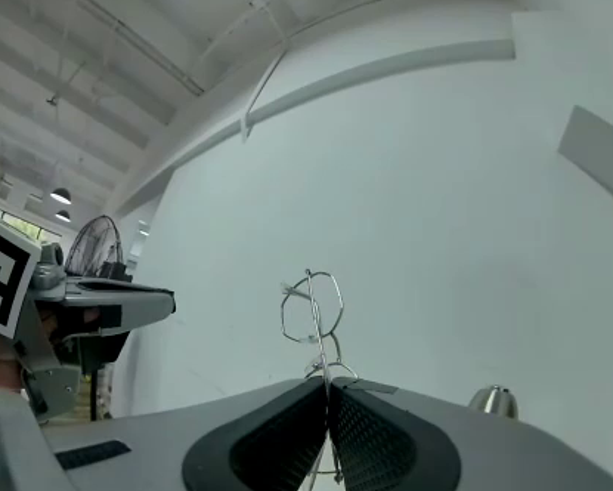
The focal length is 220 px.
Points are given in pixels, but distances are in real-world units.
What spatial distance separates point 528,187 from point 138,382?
5.674 ft

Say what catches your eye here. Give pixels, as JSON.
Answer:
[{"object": "glasses", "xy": [313, 306]}]

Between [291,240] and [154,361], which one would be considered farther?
[154,361]

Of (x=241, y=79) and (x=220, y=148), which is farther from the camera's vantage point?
(x=241, y=79)

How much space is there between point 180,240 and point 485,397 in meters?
1.28

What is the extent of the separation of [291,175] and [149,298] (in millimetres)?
665

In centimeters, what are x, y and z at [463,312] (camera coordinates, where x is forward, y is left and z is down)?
(33.4, -28.3, 11.8)

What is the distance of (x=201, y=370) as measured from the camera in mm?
666

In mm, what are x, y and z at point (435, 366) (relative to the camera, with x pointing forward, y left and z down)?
(325, -228, 214)

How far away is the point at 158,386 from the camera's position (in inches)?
31.30

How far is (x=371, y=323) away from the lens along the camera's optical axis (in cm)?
42.6

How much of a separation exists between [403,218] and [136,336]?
1.49 metres

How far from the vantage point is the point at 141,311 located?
164 millimetres

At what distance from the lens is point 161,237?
1.32m

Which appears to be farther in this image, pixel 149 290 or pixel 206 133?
pixel 206 133

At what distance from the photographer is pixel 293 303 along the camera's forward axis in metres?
0.56

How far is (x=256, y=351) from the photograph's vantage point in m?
0.57

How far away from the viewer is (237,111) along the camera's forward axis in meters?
1.25
